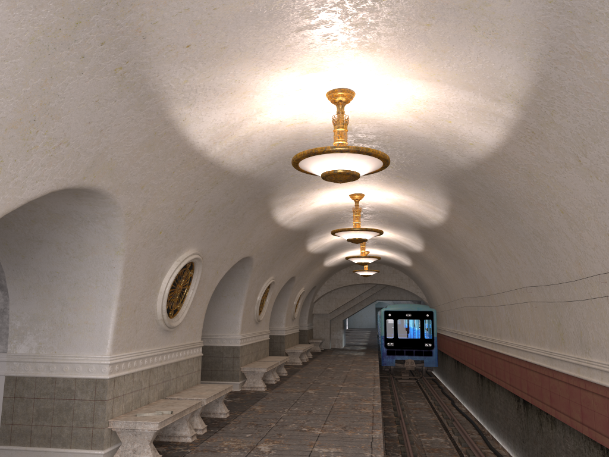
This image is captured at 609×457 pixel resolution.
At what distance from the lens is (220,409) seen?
8815mm

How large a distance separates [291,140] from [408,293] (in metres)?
20.8

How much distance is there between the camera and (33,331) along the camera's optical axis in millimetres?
6266

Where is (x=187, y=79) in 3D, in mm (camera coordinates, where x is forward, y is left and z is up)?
(4482, 993, 1266)

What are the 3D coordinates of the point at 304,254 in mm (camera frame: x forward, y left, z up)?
(15231, 9, -764)

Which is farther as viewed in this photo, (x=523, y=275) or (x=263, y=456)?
(x=523, y=275)

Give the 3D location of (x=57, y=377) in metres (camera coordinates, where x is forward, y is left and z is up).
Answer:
(6.13, 2.86, -1.73)

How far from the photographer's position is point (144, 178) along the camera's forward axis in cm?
542

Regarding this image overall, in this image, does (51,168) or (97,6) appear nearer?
(97,6)

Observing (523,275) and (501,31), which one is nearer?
(501,31)

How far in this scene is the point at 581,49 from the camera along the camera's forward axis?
11.4 ft

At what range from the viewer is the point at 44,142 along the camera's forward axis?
3.94 metres

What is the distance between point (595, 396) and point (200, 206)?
5.36 metres

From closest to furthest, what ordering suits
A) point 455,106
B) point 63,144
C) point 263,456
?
1. point 63,144
2. point 455,106
3. point 263,456

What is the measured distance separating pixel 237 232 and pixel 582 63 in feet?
20.9

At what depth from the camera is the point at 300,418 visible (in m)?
8.78

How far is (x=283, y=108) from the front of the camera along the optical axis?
5701 mm

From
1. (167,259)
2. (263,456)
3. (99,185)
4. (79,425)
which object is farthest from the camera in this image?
(167,259)

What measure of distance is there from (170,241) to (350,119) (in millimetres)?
2811

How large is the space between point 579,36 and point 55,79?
347 centimetres

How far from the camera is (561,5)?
10.6 feet

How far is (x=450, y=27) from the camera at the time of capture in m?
3.98

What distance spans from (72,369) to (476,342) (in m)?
10.1
